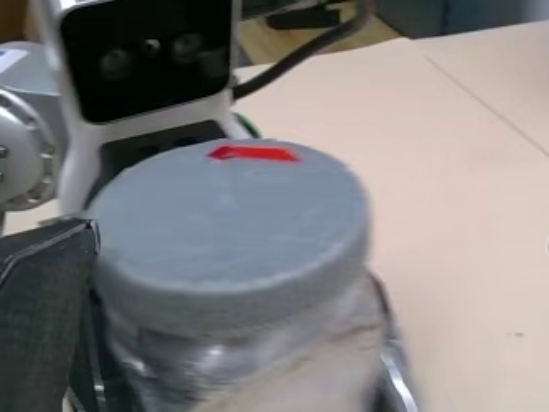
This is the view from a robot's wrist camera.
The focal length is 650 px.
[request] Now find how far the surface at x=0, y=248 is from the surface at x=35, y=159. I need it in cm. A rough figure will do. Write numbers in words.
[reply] eighteen centimetres
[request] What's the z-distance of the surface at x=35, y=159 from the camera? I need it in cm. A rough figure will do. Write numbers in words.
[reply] twenty-five centimetres
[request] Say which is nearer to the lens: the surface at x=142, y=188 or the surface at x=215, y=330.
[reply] the surface at x=215, y=330
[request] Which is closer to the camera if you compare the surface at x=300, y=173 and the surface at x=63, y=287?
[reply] the surface at x=63, y=287
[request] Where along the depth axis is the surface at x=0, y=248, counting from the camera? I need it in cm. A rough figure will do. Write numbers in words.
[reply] eight centimetres
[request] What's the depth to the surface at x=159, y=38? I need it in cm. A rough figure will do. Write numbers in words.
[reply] sixteen centimetres
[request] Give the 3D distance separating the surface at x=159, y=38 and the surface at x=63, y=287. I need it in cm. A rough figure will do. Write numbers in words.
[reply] nine centimetres
